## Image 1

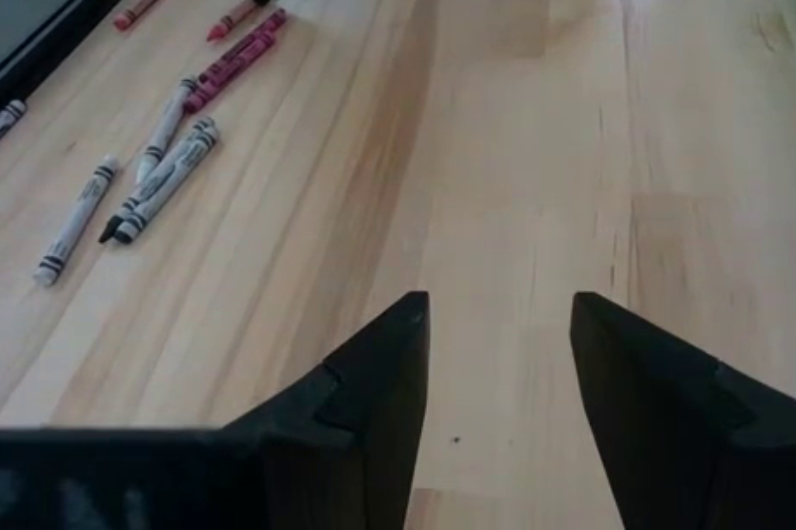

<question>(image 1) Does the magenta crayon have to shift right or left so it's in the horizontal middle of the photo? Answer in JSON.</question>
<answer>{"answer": "right"}</answer>
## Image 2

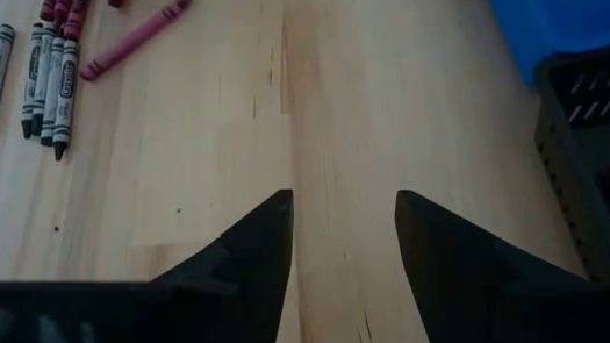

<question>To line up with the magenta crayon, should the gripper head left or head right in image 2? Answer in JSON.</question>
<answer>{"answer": "left"}</answer>
